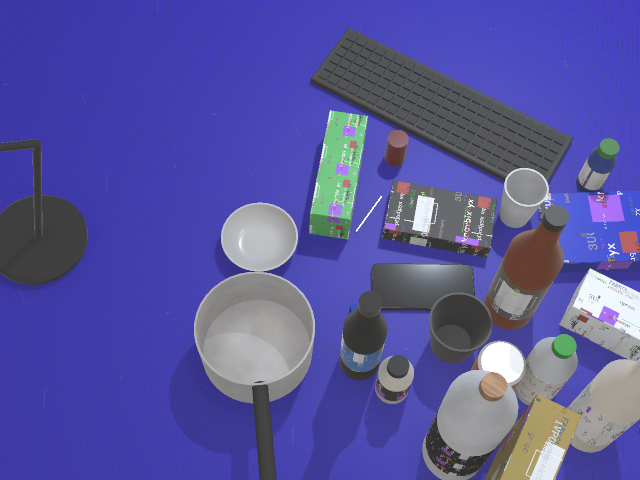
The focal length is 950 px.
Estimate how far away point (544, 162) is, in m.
1.549
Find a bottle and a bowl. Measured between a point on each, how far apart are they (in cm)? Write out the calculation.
Bottle: pixel (548, 368), depth: about 126.4 cm
Bowl: pixel (259, 237), depth: about 149.0 cm
Difference across the image: about 43.7 cm
Depth difference = 149.0 - 126.4 = 22.6 cm
Straight-line distance = sqrt(difference across the image^2 + depth difference^2) = sqrt(43.7^2 + 22.6^2) = 49.2 cm
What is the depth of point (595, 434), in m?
1.281
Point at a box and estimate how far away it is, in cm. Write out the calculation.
Position in the image: (440, 219)
Edge pixels: (387, 209), (492, 228)
Size in pixels = sqrt((492 - 387)^2 + (228 - 209)^2) = 107 px
True size: about 16.6 cm
Depth = focal length * true size / size in pixels = 950 * 16.6 / 107 = 147.4 cm
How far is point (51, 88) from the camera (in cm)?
161.0
